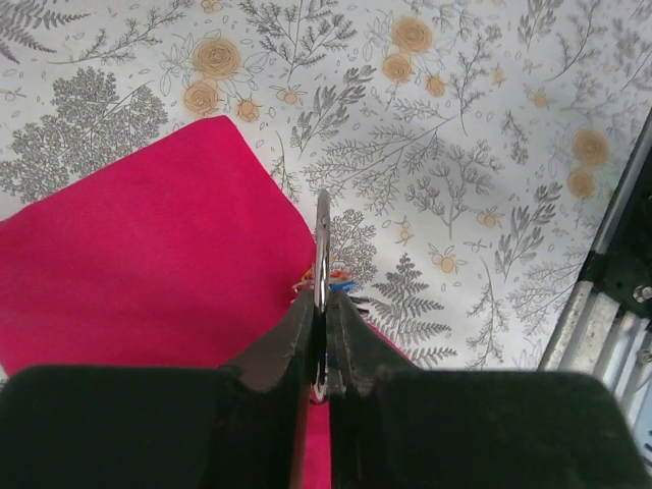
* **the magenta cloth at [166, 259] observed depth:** 27.8 cm
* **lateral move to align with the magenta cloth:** 11.0 cm left
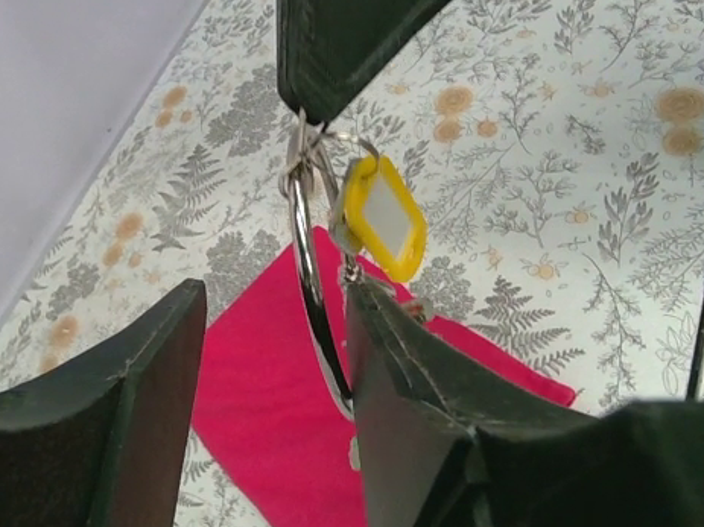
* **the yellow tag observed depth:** 15.0 cm
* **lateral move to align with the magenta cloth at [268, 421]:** 1.2 cm left
